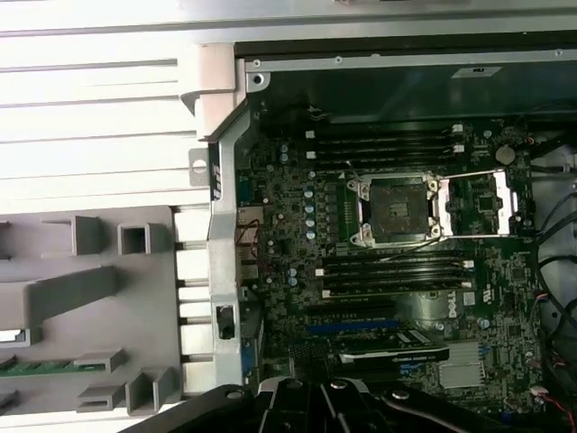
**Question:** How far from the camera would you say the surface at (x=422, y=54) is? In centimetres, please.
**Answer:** Around 21.7 centimetres

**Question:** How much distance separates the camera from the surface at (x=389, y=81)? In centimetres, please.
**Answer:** Around 25.2 centimetres

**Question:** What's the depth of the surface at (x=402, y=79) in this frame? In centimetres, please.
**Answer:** Around 25.0 centimetres

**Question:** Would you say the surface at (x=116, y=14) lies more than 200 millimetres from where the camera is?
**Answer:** Yes

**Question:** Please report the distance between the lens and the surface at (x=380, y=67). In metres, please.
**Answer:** Around 0.218 metres

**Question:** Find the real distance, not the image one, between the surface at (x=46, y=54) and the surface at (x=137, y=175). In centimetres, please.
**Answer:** Around 16.6 centimetres

